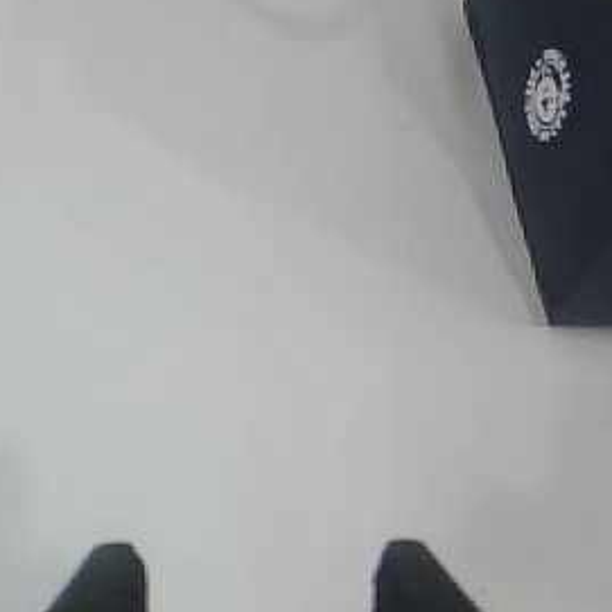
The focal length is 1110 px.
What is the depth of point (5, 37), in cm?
53.5
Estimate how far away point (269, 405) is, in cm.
41.1
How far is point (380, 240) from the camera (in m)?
0.461
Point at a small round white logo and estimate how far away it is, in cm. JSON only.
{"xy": [549, 82], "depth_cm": 41.5}
